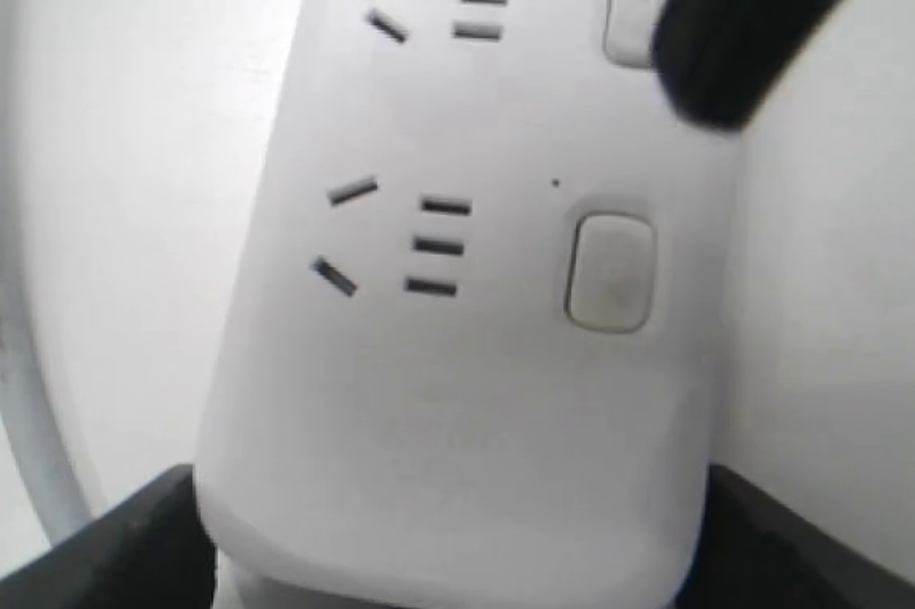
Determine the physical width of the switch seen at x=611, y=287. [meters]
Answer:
around 0.011 m
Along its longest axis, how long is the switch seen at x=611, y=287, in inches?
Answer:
around 0.6 in
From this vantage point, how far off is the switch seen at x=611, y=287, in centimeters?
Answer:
around 10.7 cm
